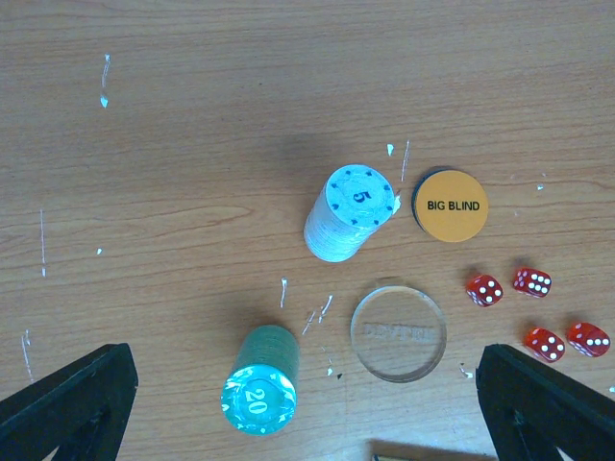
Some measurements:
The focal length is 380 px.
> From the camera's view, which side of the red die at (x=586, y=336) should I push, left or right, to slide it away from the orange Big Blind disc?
left
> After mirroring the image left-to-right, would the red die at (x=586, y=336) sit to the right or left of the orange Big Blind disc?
left
